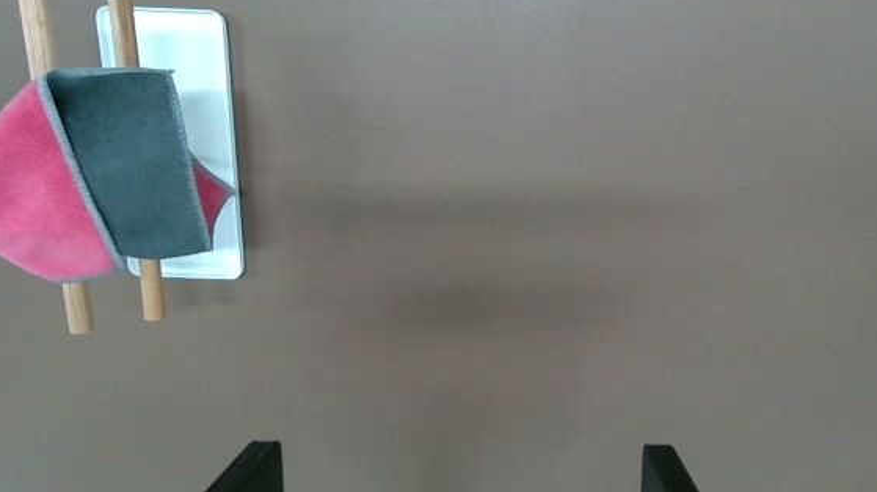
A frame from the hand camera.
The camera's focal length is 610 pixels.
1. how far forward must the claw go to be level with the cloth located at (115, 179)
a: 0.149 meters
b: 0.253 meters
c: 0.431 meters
b: 0.253 meters
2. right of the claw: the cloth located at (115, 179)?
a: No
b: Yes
a: No
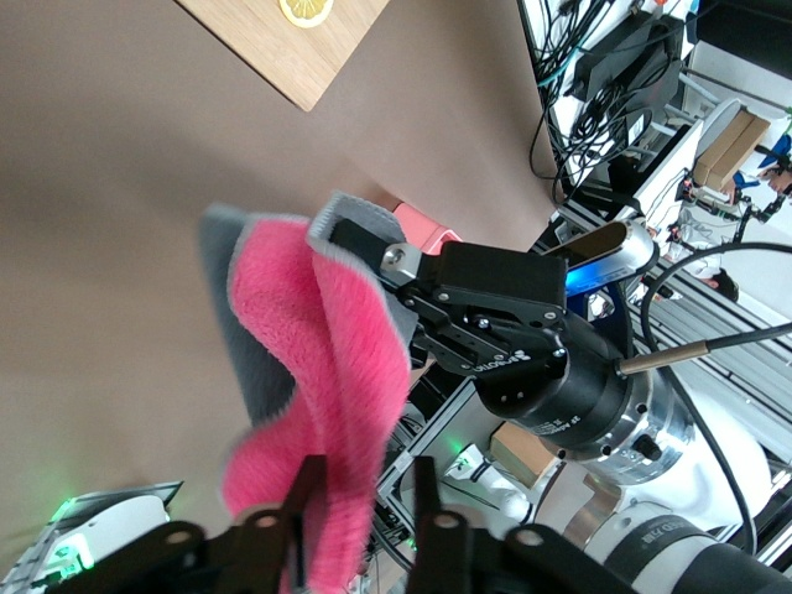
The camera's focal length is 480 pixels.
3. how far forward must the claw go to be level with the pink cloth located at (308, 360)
0.020 meters
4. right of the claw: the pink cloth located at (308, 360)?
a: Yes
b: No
b: No
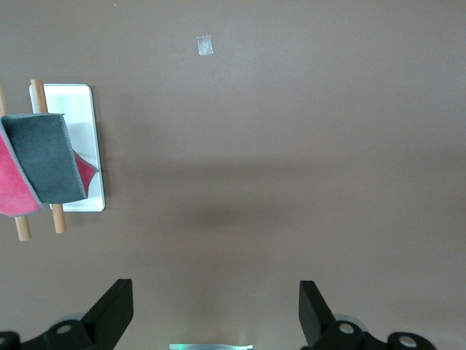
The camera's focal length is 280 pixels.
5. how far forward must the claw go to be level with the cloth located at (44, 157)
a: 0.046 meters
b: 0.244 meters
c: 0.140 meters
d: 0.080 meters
b: 0.244 meters
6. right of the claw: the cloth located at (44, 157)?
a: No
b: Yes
a: No
